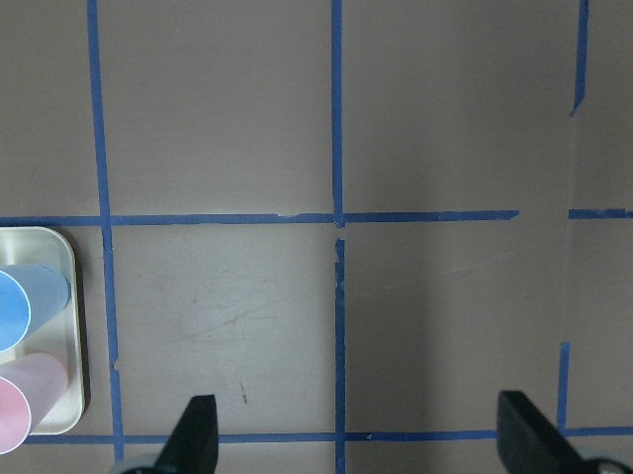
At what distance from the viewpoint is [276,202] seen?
46.5 centimetres

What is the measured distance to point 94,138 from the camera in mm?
452

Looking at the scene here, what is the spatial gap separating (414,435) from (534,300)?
0.642 feet

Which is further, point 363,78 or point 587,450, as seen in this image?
point 587,450

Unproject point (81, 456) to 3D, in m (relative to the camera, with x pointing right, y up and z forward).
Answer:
(-0.267, -0.242, 0.506)

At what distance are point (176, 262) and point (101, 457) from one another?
23.9 centimetres

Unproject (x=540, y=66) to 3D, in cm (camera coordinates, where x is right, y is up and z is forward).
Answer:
(20.9, 16.5, 44.7)

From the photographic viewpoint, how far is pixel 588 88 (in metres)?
0.451

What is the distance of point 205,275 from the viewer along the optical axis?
476mm

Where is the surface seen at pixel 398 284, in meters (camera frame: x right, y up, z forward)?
(0.076, -0.051, 0.481)

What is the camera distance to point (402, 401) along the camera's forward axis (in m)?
0.502

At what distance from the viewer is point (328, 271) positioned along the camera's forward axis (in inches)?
18.79

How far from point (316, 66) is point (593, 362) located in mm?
427

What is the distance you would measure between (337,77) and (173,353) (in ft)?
1.080

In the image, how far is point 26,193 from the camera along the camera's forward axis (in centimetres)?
46.0

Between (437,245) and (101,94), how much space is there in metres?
0.363

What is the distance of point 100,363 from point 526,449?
48.1cm

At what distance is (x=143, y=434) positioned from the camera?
503 millimetres

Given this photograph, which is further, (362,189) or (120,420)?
(120,420)

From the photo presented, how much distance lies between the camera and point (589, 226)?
474mm

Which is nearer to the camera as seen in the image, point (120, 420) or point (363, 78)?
point (363, 78)
